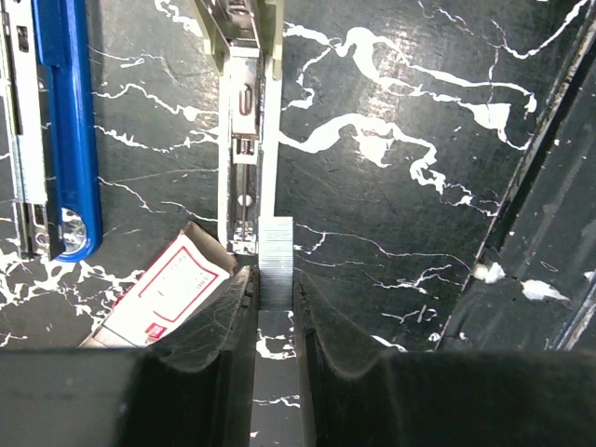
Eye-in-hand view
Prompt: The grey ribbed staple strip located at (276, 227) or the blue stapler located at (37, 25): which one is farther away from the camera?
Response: blue stapler

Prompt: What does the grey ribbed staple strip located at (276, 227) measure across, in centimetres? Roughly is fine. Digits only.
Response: 1

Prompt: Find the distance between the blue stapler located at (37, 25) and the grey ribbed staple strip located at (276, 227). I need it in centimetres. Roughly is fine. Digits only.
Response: 14

